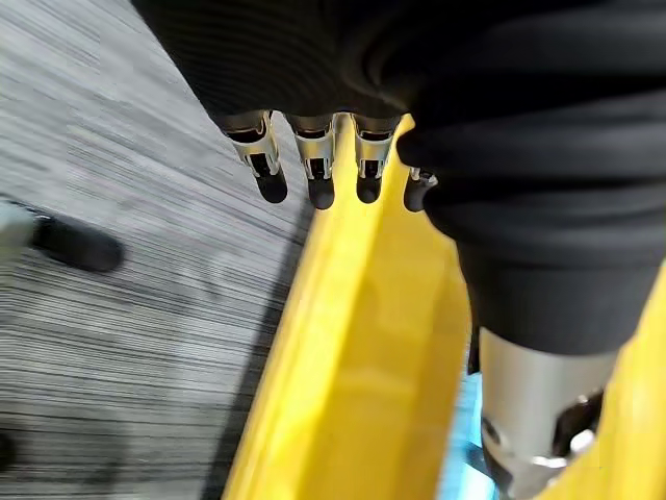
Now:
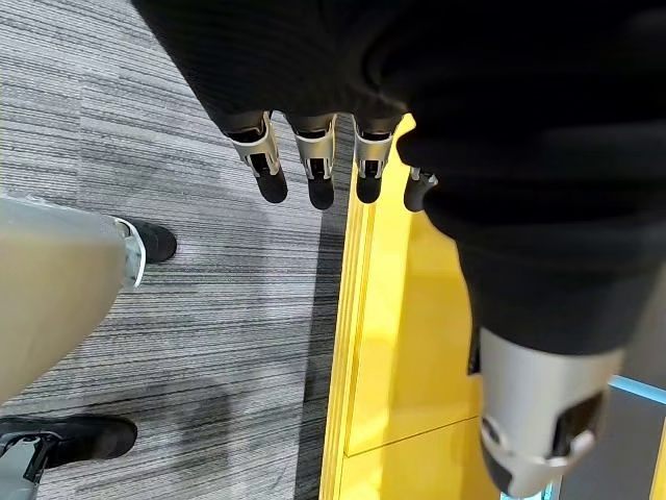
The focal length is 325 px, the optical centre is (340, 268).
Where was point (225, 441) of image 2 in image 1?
[109, 490]
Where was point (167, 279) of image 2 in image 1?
[102, 292]
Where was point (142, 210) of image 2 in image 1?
[99, 219]
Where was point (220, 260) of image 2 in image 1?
[163, 286]
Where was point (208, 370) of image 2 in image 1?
[114, 401]
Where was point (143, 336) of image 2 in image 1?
[57, 346]
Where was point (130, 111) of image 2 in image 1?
[120, 131]
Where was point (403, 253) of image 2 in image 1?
[345, 316]
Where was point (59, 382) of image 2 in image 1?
out of view
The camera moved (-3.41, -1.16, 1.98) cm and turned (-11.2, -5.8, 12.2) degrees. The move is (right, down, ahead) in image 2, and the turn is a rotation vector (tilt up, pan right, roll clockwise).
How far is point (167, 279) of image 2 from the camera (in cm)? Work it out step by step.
In image 1: (102, 292)
Lens distortion: small
Corrected for the turn = (102, 292) rotated by (11.2, 5.8, -12.2) degrees = (154, 272)
Shift in x = 154 - 167 = -13 px
Pixels from centre = 154 - 340 = -186 px
Depth = (focal length * move right - pixels from centre * move ahead) / shift = (325 * (-3.41) - (-186) * 1.98) / (-13) = (-1108.25 - (-368.28)) / (-13) = -739.97 / (-13) = 56.9 cm
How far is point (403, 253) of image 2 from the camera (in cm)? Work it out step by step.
In image 1: (345, 316)
Lens distortion: small
Corrected for the turn = (345, 316) rotated by (11.2, 5.8, -12.2) degrees = (381, 247)
Shift in x = 381 - 403 = -22 px
Pixels from centre = 381 - 340 = 41 px
Depth = (focal length * move right - pixels from centre * move ahead) / shift = (325 * (-3.41) - 41 * 1.98) / (-22) = (-1108.25 - 81.18) / (-22) = -1189.43 / (-22) = 54.1 cm
